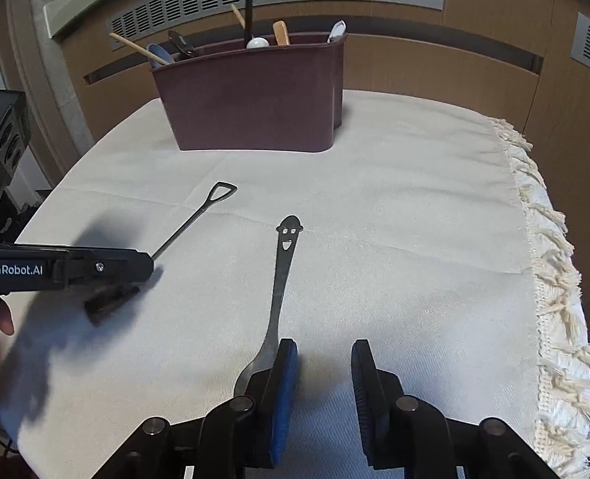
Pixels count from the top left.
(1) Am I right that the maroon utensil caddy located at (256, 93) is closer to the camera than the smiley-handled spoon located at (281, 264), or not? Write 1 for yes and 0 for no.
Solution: 0
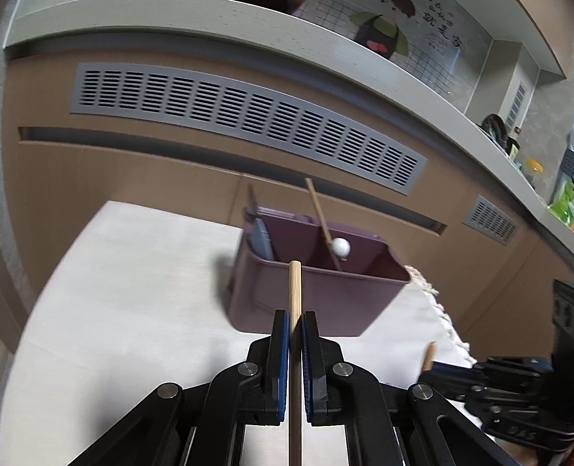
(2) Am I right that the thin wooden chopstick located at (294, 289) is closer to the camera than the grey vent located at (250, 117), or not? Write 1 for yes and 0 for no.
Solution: 1
